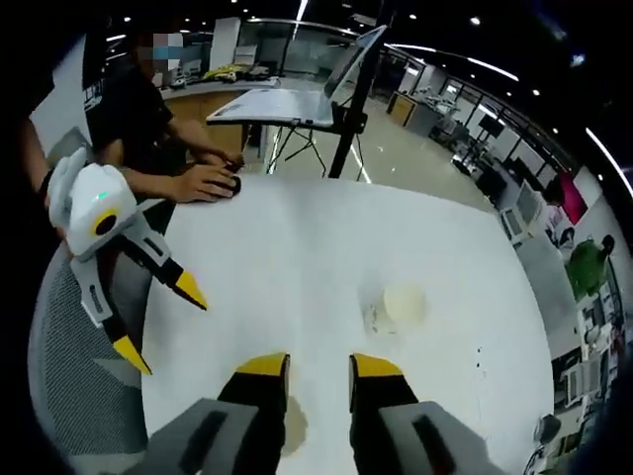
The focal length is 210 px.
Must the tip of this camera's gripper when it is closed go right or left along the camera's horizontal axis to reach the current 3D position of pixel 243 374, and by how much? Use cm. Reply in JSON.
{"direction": "left", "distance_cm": 4.8}

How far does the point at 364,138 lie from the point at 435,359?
2863mm

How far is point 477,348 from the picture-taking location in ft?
1.051

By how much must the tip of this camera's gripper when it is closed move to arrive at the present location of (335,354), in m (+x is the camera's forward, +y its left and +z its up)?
(0.146, -0.014, -0.092)

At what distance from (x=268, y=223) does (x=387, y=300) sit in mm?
253

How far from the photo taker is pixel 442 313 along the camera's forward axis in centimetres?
35.4

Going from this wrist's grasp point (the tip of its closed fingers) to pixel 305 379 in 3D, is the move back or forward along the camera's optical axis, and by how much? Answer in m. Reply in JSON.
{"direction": "forward", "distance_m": 0.116}

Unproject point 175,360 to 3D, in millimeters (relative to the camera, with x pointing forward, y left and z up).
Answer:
(209, 197, -150)

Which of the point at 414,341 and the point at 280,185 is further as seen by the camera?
the point at 280,185

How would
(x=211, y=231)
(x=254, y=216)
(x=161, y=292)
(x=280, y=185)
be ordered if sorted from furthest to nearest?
(x=280, y=185) → (x=254, y=216) → (x=211, y=231) → (x=161, y=292)

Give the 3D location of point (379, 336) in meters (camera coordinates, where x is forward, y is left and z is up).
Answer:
(0.303, -0.098, -0.135)

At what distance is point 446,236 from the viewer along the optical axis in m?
0.500

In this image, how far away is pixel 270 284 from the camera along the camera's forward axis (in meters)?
0.313

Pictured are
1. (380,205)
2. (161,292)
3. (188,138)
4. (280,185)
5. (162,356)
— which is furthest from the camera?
(188,138)

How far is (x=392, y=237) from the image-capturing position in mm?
436

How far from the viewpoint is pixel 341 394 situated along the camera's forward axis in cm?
24.0

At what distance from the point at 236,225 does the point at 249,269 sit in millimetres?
98

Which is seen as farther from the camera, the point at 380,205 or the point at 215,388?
the point at 380,205

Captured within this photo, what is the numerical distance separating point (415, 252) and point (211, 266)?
41.2 centimetres

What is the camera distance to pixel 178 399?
0.178m

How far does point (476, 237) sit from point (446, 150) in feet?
14.360

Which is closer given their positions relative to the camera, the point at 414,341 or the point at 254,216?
the point at 414,341

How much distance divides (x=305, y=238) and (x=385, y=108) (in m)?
5.699

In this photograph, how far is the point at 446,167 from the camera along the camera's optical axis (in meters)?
2.815

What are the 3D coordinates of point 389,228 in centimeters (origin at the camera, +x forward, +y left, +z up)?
(45.2, -16.2, 5.6)

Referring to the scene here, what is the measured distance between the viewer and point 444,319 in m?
0.347

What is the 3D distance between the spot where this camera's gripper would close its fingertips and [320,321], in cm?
17.7
